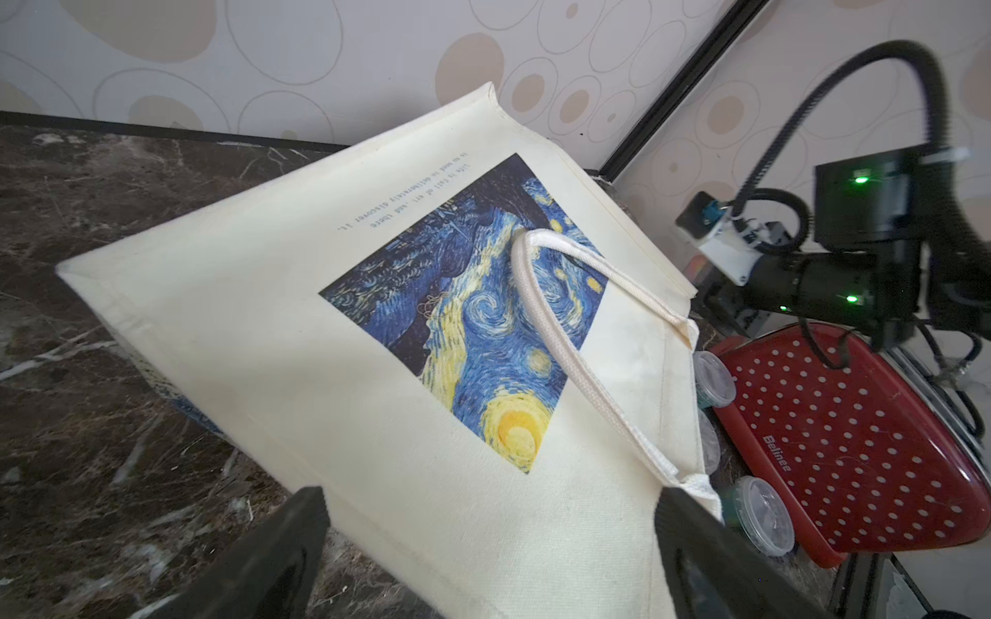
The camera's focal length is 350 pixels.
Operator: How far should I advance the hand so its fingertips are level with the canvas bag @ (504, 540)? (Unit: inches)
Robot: 1.3 inches.
